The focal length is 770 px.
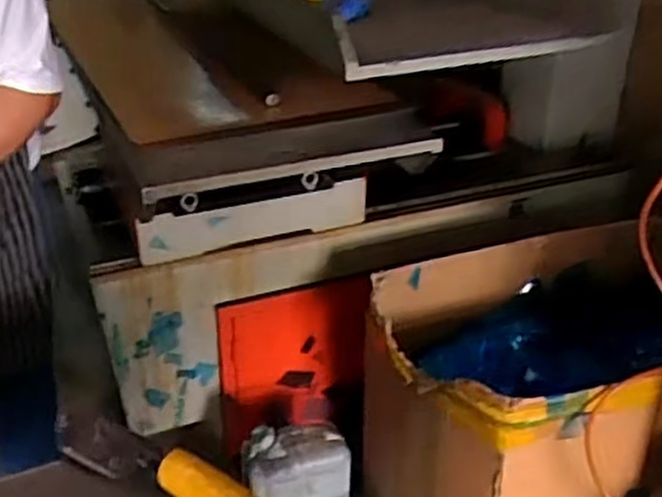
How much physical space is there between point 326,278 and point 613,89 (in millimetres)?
1267

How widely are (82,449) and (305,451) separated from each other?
823mm

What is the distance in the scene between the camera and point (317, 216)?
156.9 centimetres

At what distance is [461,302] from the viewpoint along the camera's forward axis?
5.027 feet

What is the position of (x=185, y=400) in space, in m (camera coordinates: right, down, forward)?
(-0.316, 0.330, 1.652)

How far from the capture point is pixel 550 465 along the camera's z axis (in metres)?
1.201

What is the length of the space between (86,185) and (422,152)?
92.5 centimetres

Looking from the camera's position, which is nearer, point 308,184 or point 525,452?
point 525,452

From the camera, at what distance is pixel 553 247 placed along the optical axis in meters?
1.610

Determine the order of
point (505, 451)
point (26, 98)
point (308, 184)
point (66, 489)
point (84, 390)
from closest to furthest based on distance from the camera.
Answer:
point (66, 489)
point (26, 98)
point (505, 451)
point (308, 184)
point (84, 390)

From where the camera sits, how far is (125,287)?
1.475 m

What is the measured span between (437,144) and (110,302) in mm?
705

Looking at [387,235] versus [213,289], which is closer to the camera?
[213,289]

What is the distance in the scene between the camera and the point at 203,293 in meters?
1.547

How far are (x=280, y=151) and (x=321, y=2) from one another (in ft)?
1.529

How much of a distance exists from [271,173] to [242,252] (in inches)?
14.53

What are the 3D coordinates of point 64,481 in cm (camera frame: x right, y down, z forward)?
(-23.5, 20.5, 66.1)

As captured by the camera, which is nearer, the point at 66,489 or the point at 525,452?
the point at 66,489

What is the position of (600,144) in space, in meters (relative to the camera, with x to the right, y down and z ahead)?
(0.862, -0.339, 2.573)

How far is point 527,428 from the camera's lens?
1.147 meters

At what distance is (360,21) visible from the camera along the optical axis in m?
1.674

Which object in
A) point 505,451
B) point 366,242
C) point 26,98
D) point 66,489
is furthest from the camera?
point 366,242

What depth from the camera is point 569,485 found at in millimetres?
1236
